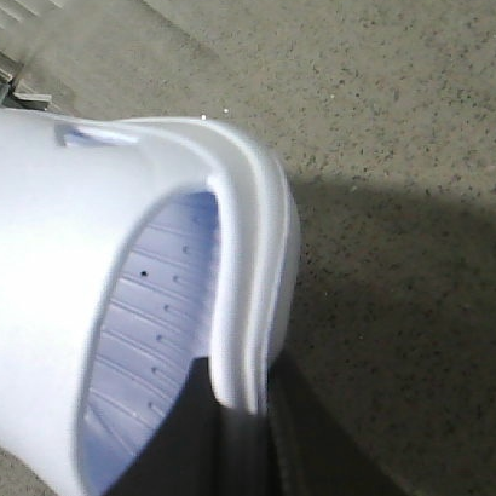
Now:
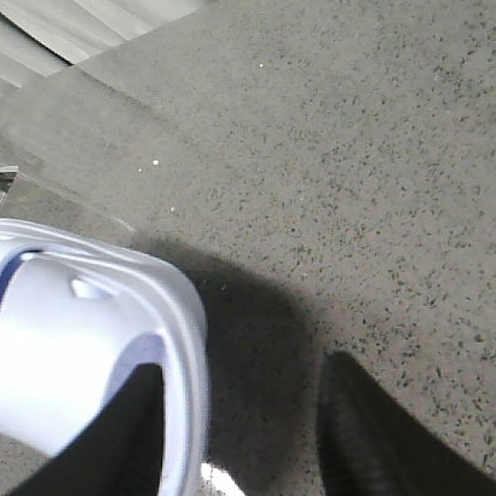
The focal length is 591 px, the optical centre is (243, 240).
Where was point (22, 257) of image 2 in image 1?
moved
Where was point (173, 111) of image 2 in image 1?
[251, 49]
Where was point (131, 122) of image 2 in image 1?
[192, 58]
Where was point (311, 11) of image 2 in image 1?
out of view
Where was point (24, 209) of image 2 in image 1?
hidden
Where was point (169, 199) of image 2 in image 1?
hidden
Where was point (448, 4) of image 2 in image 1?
out of view
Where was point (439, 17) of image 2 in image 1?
out of view
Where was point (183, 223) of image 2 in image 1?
hidden
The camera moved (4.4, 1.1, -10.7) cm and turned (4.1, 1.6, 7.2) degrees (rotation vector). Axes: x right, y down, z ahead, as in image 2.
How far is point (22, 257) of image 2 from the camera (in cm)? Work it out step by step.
Match in image 1: it moved, so can't triangulate
Depth by eye: about 36.1 cm
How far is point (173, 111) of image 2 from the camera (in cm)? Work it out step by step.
Match in image 1: (251, 49)
Lens distortion: small
With the camera's turn undone = (251, 49) rotated by (-4.1, -1.6, -7.2) degrees = (214, 96)
Parallax in x = 214 - 173 = 41 px
Pixels from centre = 214 - 243 = -29 px
Depth = (focal length * move right - pixels from centre * move ahead) / parallax = (591 * 4.4 - (-29) * (-10.7)) / 41 = (2600.4 - 310.3) / 41 = 2290.1 / 41 = 55.9 cm
